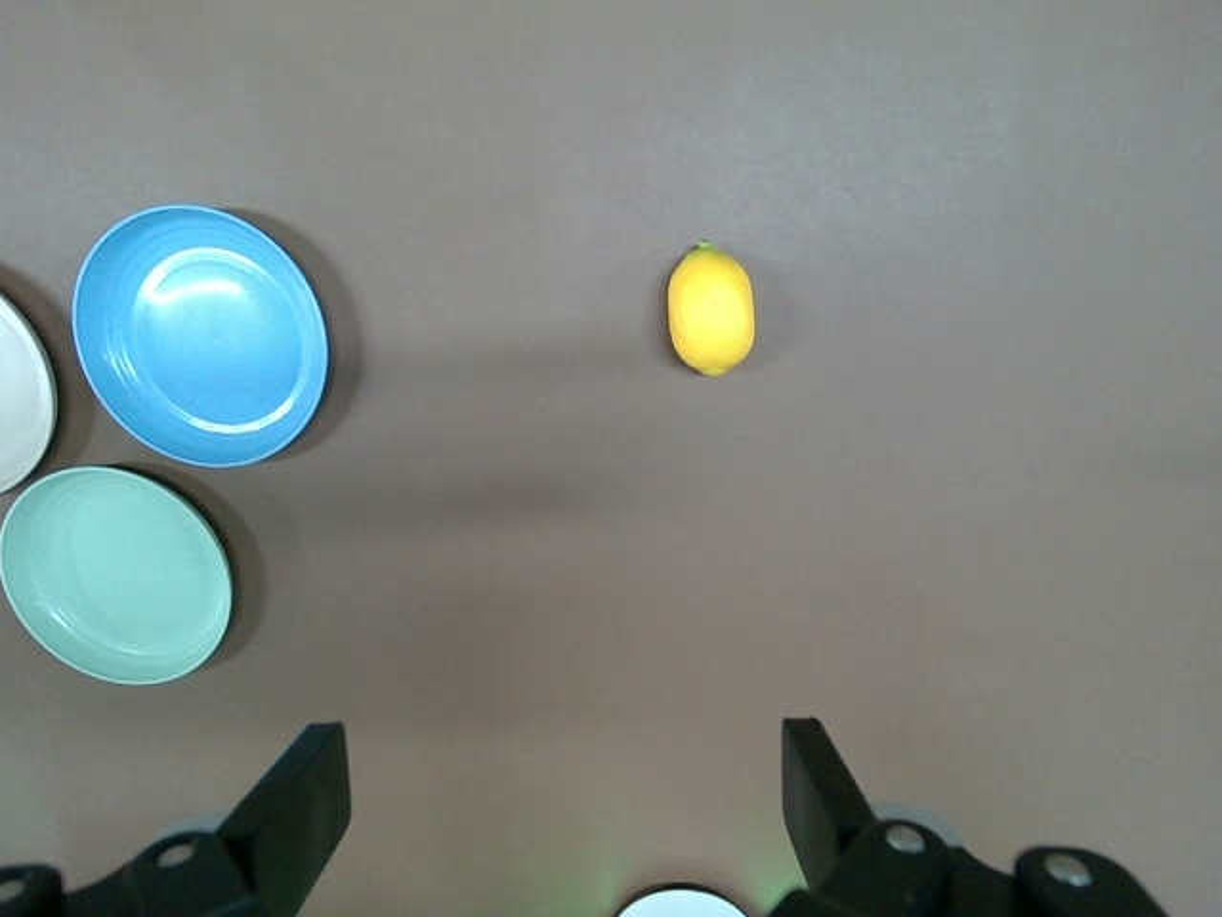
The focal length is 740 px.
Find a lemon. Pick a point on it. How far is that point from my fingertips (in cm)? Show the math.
Where the fingertips would meet: pixel (567, 730), depth ≈ 16.4 cm
Lemon: pixel (711, 300), depth ≈ 48.7 cm
Forward = object depth - fingertip depth = 48.7 - 16.4 = 32.3 cm
Right of the fingertips ≈ 7.4 cm
Down from the fingertips ≈ -16.6 cm
Straight-line distance = √(forward² + right² + down²) = √(32.3² + 7.4² + (-16.6)²) = 37.1 cm
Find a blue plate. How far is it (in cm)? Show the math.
Pixel: (197, 319)
Edges: (102, 237), (298, 433)
Span in the image = √((298 - 102)² + (433 - 237)²) = 277 px
Actual span ≈ 19.9 cm
Depth = focal length · actual span / span in the image = 740 · 19.9 / 277 = 53.2 cm
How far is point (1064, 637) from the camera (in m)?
0.593
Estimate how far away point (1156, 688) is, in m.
0.599
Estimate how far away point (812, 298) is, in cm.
53.9
